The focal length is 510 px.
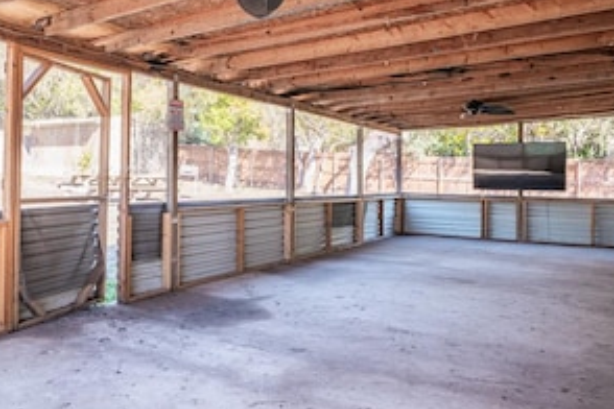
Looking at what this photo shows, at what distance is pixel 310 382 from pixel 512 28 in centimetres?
354

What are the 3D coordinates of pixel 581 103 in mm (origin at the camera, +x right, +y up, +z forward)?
(4645, 1819, 9453)

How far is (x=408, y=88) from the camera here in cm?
760

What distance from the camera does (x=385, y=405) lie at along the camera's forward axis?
3061 millimetres

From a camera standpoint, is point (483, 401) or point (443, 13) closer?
point (483, 401)

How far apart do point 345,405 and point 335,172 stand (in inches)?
329

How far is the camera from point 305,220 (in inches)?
328

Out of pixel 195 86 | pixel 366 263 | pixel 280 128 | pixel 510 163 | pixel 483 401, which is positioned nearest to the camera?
pixel 483 401

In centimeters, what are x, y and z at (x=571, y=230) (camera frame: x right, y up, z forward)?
(503, -43, 1086)

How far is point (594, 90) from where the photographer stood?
8194 mm

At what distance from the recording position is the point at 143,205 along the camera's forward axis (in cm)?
534

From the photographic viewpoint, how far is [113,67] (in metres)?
4.86

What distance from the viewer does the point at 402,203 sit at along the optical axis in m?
12.0

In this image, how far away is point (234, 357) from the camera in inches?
145

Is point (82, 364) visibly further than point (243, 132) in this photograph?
No

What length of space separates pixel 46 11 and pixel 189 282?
10.9 feet

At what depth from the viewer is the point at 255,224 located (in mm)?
7165

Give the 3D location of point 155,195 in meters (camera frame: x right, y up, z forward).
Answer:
(-1.74, 0.12, 5.56)

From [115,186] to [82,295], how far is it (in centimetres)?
113

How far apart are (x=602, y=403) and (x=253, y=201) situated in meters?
4.70

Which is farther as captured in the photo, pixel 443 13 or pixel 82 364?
pixel 443 13

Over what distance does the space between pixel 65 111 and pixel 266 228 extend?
3422 mm

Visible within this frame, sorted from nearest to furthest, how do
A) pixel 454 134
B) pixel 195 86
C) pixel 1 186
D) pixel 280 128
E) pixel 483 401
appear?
1. pixel 483 401
2. pixel 1 186
3. pixel 195 86
4. pixel 280 128
5. pixel 454 134
